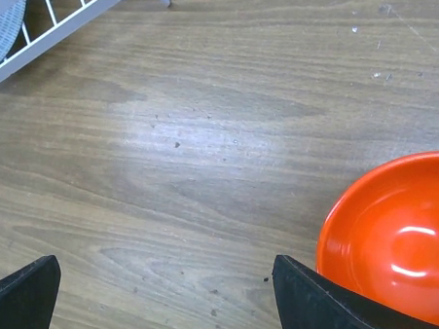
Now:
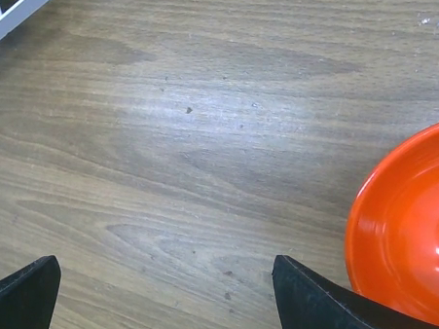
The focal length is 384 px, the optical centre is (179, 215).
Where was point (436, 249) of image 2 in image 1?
[392, 266]
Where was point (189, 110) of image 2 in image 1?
[177, 145]
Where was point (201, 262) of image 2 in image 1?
[189, 282]
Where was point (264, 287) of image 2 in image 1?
[247, 304]
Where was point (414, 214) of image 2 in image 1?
[373, 237]
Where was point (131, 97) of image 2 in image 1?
[124, 132]
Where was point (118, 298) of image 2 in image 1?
[110, 317]
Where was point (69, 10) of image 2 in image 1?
[66, 53]
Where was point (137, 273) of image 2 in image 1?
[129, 293]
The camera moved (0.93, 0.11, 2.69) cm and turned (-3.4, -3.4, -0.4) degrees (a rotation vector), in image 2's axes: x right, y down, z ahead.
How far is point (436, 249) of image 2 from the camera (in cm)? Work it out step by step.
Match in image 1: (392, 266)
Lens distortion: small
With the camera's turn undone = (392, 266) rotated by (3.4, 3.4, 0.4) degrees = (421, 246)
Shift in x = 421 − 436 = -15 px
Pixels from centre = 421 − 179 = 242 px
Depth = (focal length × move right − pixels from centre × move ahead) / shift = (384 × 0.93 − 242 × 2.69) / (-15) = (357.12 − 650.98) / (-15) = -293.86 / (-15) = 19.6 cm
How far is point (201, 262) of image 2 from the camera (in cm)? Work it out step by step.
Match in image 1: (189, 282)
Lens distortion: small
With the camera's turn undone = (189, 282) rotated by (3.4, 3.4, 0.4) degrees = (211, 259)
Shift in x = 211 − 201 = 10 px
Pixels from centre = 211 − 179 = 32 px
Depth = (focal length × move right − pixels from centre × move ahead) / shift = (384 × 0.93 − 32 × 2.69) / 10 = (357.12 − 86.08) / 10 = 271.04 / 10 = 27.1 cm
